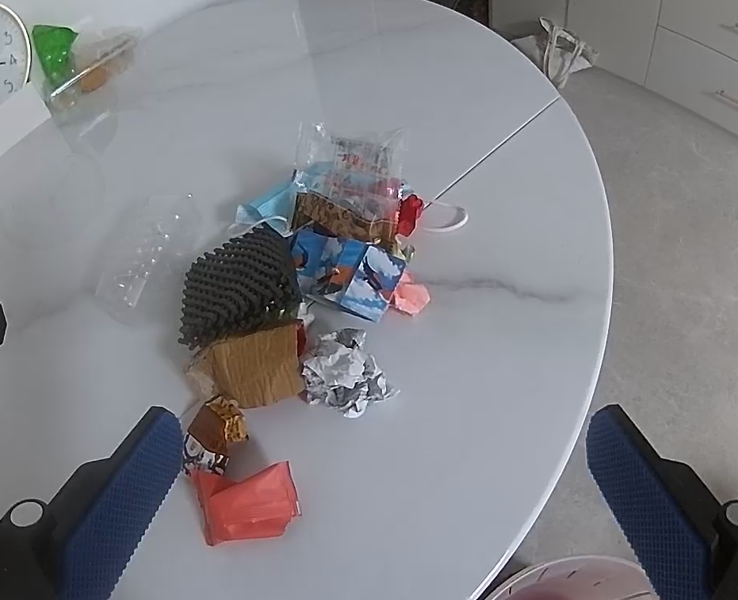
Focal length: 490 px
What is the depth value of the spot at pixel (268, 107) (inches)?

About 20.8in.

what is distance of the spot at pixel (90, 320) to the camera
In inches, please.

Approximately 15.6in.

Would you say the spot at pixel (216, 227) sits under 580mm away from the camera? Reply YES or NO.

YES

